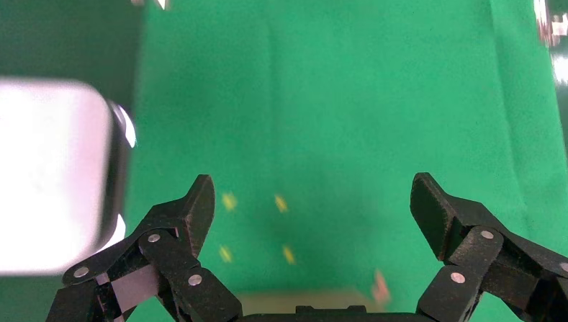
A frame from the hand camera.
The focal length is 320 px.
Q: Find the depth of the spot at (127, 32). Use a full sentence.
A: In camera coordinates, the spot at (127, 32) has a depth of 42.6cm.
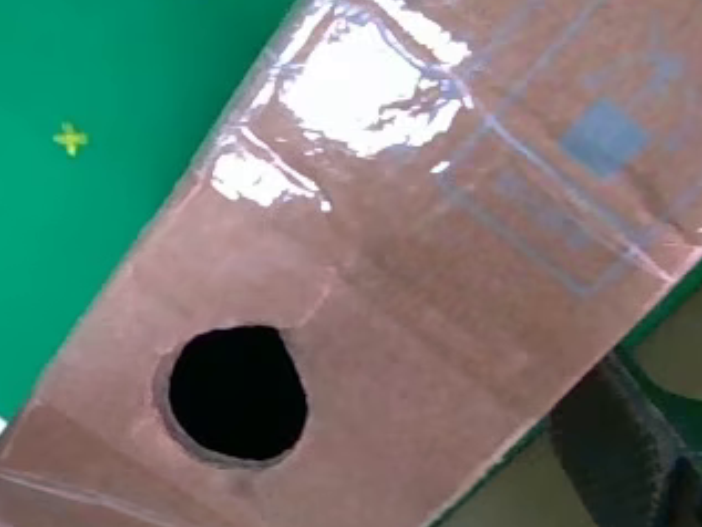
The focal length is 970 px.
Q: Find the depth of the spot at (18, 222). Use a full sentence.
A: In camera coordinates, the spot at (18, 222) has a depth of 35.6cm.
